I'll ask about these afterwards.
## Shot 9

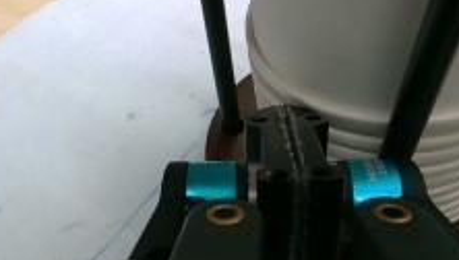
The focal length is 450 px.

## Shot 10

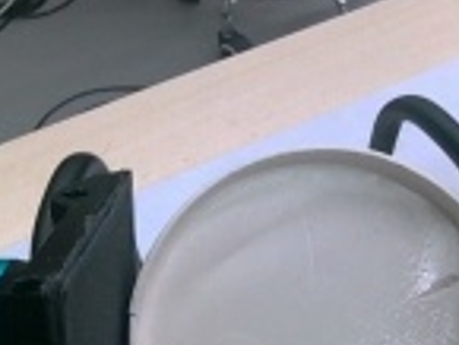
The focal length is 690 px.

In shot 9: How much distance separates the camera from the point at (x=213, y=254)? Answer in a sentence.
From where the picture was taken, the point at (x=213, y=254) is about 6.0 cm away.
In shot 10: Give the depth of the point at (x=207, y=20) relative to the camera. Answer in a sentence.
By my estimate, the point at (x=207, y=20) is 137.9 cm from the camera.
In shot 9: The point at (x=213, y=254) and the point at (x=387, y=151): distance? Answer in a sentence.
In the real scene, the point at (x=213, y=254) and the point at (x=387, y=151) are separated by 4.3 cm, point to point.
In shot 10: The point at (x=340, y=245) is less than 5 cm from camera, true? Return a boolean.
False
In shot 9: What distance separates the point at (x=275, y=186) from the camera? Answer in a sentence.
By my estimate, the point at (x=275, y=186) is 7.8 cm from the camera.
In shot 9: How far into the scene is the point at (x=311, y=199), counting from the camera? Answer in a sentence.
The estimated depth of the point at (x=311, y=199) from the camera is 7.7 cm.
